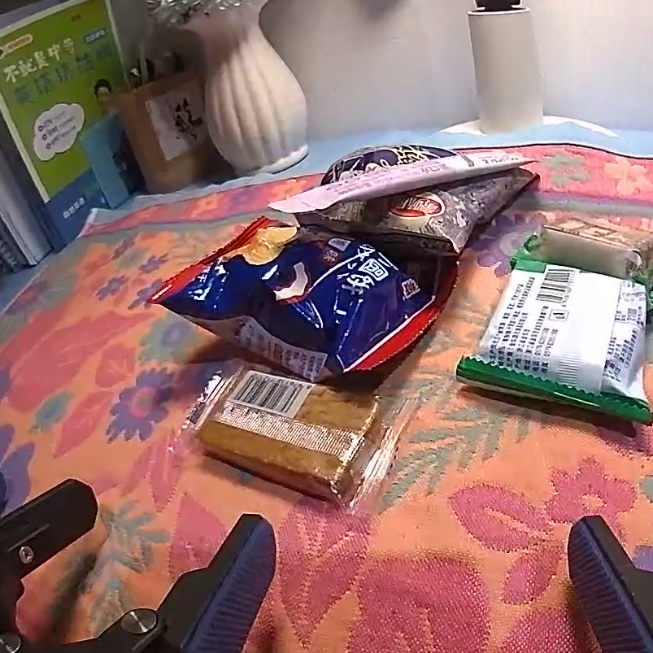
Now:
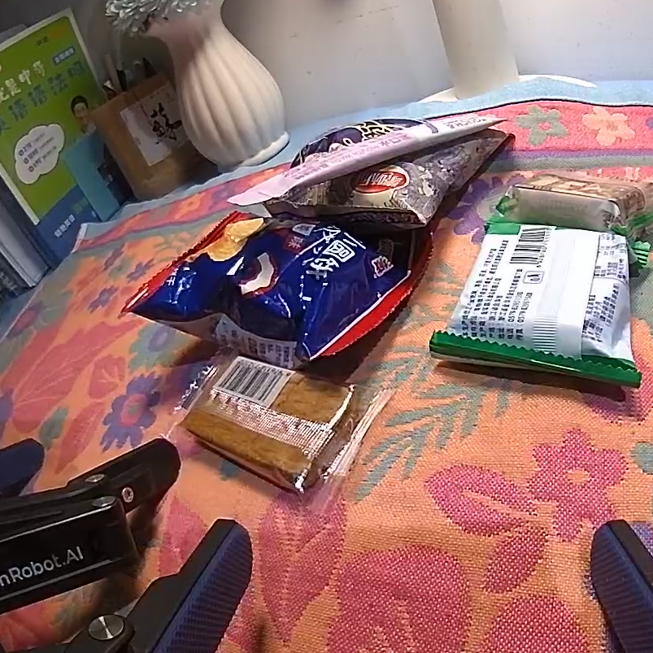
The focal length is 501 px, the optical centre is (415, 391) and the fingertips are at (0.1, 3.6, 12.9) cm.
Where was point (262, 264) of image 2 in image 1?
[297, 273]
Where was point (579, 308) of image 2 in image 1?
[601, 348]
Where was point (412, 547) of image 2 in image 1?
[434, 559]
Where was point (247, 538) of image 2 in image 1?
[272, 537]
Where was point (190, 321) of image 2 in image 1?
[215, 320]
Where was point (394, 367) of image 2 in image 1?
[419, 387]
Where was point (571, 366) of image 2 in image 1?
[591, 401]
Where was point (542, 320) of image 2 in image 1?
[567, 357]
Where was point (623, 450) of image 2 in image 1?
[633, 481]
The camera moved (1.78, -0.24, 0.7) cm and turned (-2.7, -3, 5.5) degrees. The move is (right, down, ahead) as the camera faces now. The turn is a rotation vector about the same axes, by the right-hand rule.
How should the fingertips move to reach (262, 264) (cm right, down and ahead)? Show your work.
In image 1: (297, 273)
Lens distortion: too large to triangulate
Estimated depth ≈ 18.0 cm
Right of the camera ≈ -5.8 cm
Down from the camera ≈ -4.8 cm
From the fingertips = (right, down, depth) - fingertips = (-5.8, -4.8, 18.0) - (0.1, 3.6, 12.9) = (-5.9, -8.4, 5.1) cm
Between the fingers? no
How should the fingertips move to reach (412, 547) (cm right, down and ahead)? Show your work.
In image 1: (434, 559)
Lens distortion: small
Corrected for the turn = (434, 559) rotated by (2.7, 3, -5.5) degrees = (475, 530)
Disparity in x = 475 - 412 = 63 px
Pixels from centre = 475 - 415 = 60 px
Depth = (focal length × move right - pixels from centre × move ahead) / disparity = (501 × 1.78 - 60 × 0.7) / 63 = (891.78 - 42) / 63 = 849.78 / 63 = 13.5 cm
Right of the camera ≈ -0.1 cm
Down from the camera ≈ 4.4 cm
From the fingertips = (right, down, depth) - fingertips = (-0.1, 4.4, 13.5) - (0.1, 3.6, 12.9) = (-0.2, 0.8, 0.6) cm
Between the fingers? yes
